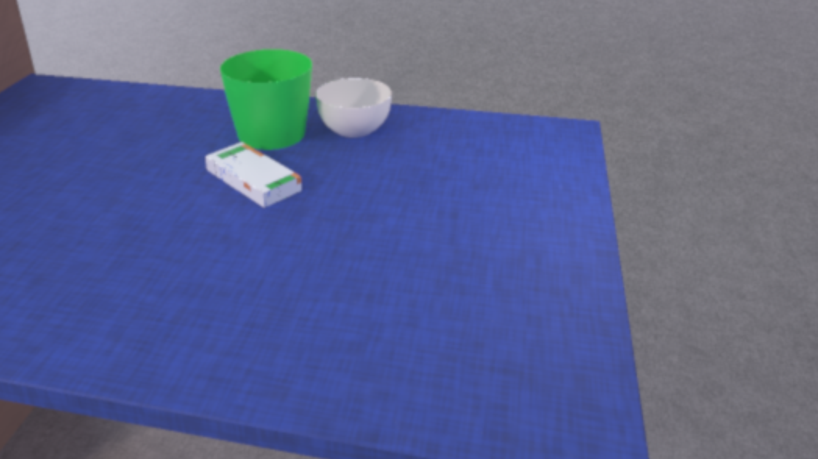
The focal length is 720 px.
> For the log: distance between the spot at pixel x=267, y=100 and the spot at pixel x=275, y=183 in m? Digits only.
0.14
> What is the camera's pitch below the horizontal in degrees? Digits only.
34
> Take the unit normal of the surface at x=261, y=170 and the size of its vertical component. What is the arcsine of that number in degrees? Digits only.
90
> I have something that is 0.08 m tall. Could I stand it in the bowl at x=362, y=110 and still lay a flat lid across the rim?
no
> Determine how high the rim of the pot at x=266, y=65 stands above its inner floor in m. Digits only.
0.11
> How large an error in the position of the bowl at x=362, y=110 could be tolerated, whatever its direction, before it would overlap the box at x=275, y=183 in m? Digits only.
0.13
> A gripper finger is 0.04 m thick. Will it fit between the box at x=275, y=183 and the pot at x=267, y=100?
no
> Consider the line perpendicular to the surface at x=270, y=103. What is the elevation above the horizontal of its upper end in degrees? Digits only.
8
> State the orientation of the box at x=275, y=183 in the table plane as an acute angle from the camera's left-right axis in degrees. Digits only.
44
